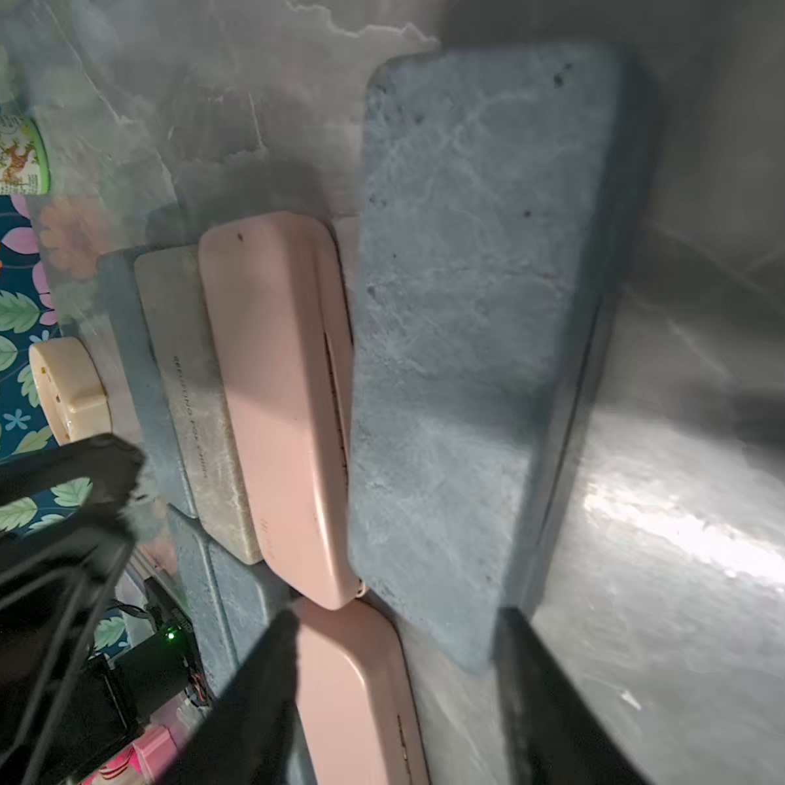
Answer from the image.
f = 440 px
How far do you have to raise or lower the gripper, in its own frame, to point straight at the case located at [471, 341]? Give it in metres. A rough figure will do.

0.05 metres up

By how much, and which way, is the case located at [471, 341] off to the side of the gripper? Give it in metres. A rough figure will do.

0.02 metres to the right

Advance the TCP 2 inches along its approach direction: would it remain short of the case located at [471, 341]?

no

